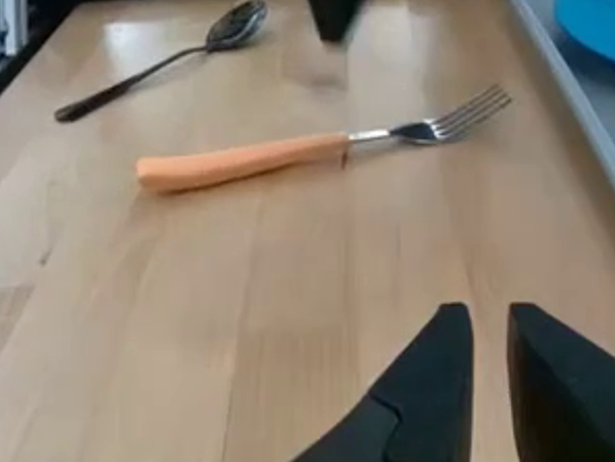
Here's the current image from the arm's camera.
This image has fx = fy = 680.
1. which is nearer, point (335,363) or point (422,340)
Answer in a sentence.
Point (422,340) is nearer the lens.
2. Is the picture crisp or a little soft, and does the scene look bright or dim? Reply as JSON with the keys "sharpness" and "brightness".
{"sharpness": "a little soft", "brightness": "bright"}
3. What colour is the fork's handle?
The fork's handle is a light orange.
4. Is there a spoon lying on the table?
Yes, a spoon is lying on the table near the top left.
5. How far is point (335,363) from the fork at (323,152)? Tell me briefly.
Just about 14 centimetres.
6. Looking at this photo, what's the depth of the fork at (323,152)? Answer in a sentence.
The camera is 37 centimetres from the fork at (323,152).
